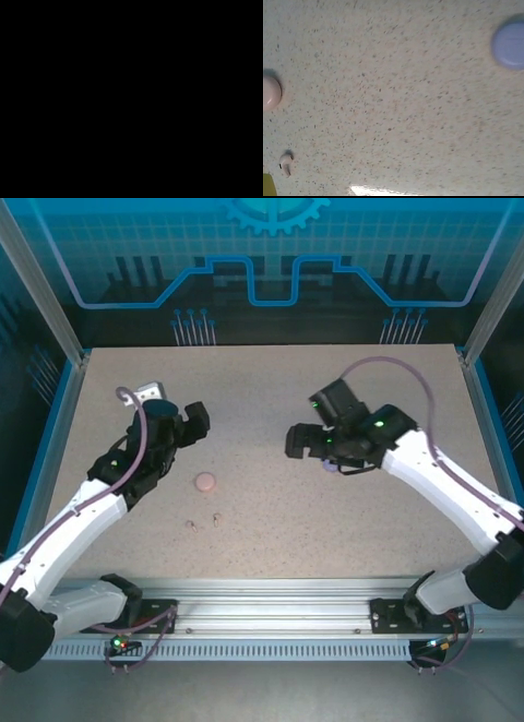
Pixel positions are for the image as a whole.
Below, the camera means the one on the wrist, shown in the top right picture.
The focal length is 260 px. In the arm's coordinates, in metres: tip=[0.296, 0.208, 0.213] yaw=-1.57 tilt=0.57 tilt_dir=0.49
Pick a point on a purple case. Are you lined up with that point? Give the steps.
Purple case: at (517, 44)
Where the gripper would land: (451, 128)
Error right in the picture ≈ 0.067 m
Error up in the picture ≈ 0.085 m
Picture right, in the arm's axes = (cos(yaw), sin(yaw)) = (cos(-1.57), sin(-1.57)) = (0.001, -1.000)
Picture up, in the arm's axes = (-sin(yaw), cos(yaw)) = (1.000, 0.001)
Move = error right × picture right + error up × picture up = 0.067 × (0.001, -1.000) + 0.085 × (1.000, 0.001) = (0.085, -0.067) m
New position = tip + move = (0.296, 0.208) + (0.085, -0.067) = (0.381, 0.141) m
Distance to move = √(0.085² + (-0.067)²) = 0.108 m
Lined up (within 0.02 m)? 0.108 ≥ 0.02, so no
